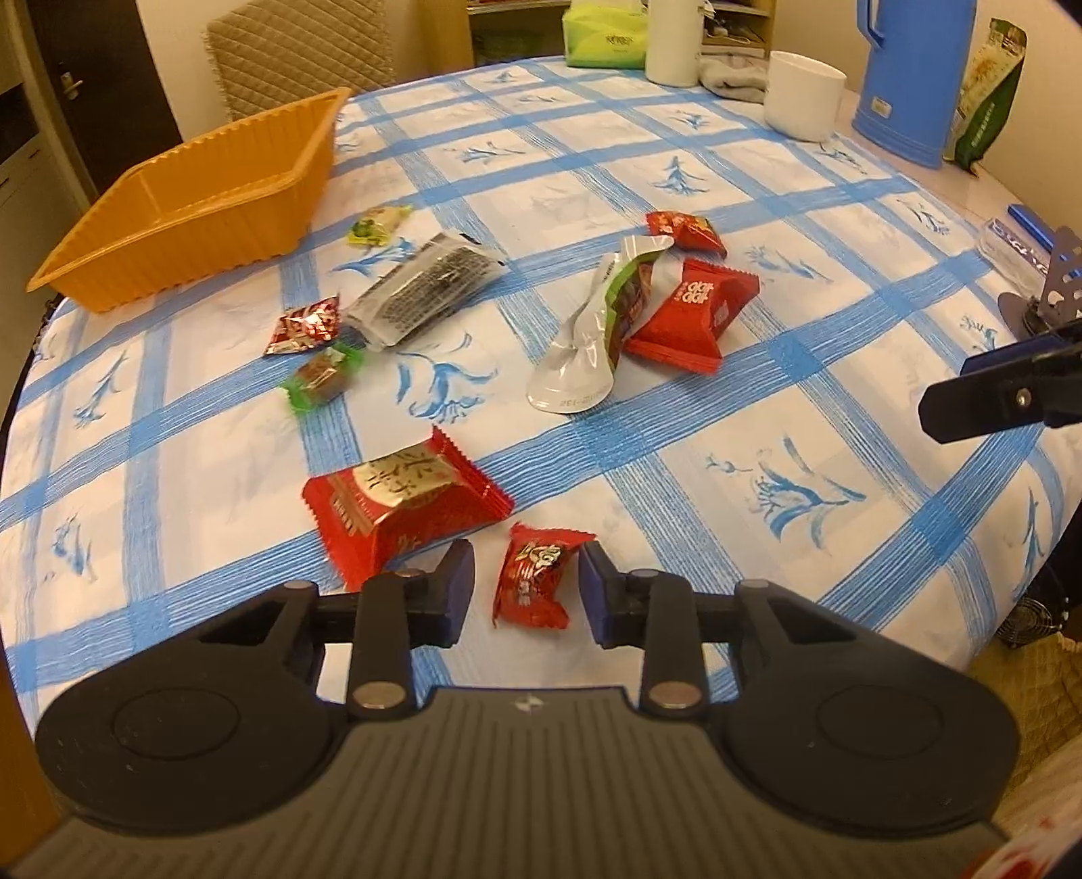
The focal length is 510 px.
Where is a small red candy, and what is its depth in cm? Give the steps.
Position in the image: (533, 575)
Edge pixels: (529, 627), (554, 529)
Size in the image = √((554 − 529)² + (627 − 529)²) = 101 px
Actual size ≈ 3.4 cm
Depth = focal length × actual size / size in the image = 510 × 3.4 / 101 = 17.2 cm
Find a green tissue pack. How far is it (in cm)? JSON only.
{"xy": [606, 34], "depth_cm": 50.4}
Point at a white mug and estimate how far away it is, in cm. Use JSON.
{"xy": [805, 95], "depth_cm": 35.6}
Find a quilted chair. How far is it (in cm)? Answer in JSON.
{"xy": [299, 54], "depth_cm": 83.8}
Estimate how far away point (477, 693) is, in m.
0.06
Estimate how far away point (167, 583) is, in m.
0.18
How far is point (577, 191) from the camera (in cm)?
32.9
